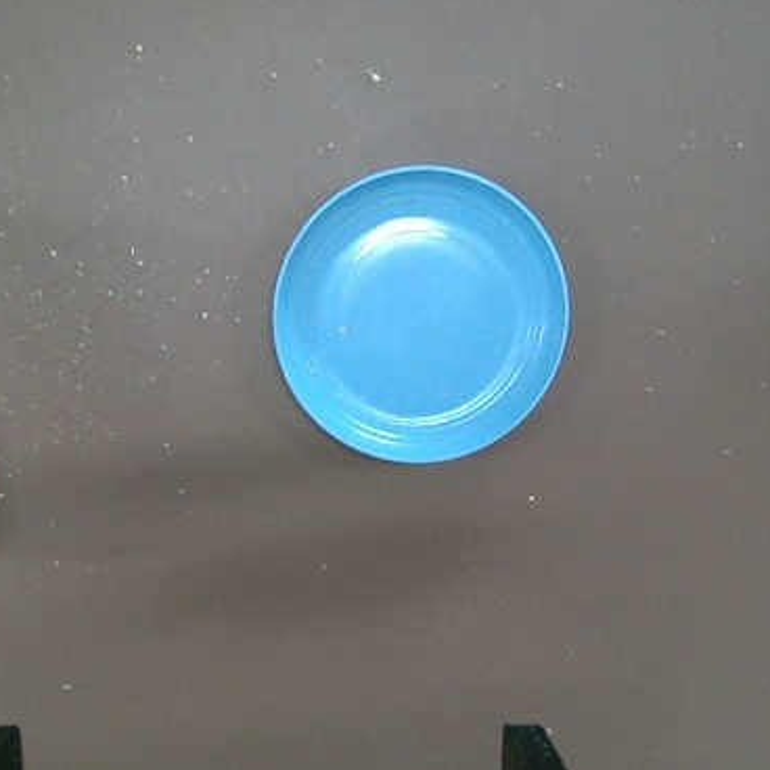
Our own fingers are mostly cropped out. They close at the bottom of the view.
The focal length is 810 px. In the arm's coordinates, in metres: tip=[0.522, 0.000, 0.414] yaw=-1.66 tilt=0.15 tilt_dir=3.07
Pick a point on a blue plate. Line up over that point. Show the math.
Blue plate: pixel (423, 300)
Going straight down, the gripper lands at: (299, 388)
Gap right in the picture ≈ 0.085 m
Gap up in the picture ≈ 0.057 m
Picture right, in the arm's axes = (cos(yaw), sin(yaw)) = (cos(-1.66), sin(-1.66)) = (-0.089, -0.996)
Picture up, in the arm's axes = (-sin(yaw), cos(yaw)) = (0.996, -0.089)
Move = gap right × picture right + gap up × picture up = 0.085 × (-0.089, -0.996) + 0.057 × (0.996, -0.089) = (0.049, -0.090) m
Goal = tip + move = (0.522, 0.000) + (0.049, -0.090) = (0.571, -0.090) m
Distance to move = √(0.049² + (-0.090)²) = 0.102 m
Lined up before the move (within 0.02 m)? 0.102 ≥ 0.02, so no
